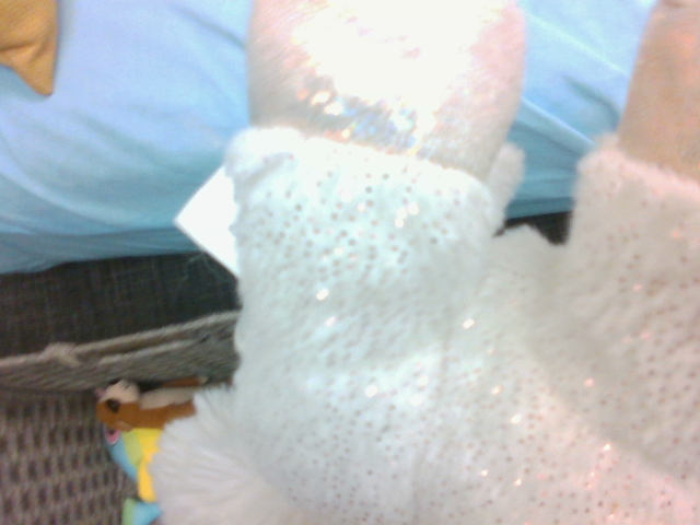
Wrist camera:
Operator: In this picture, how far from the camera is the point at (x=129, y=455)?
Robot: 73.1cm
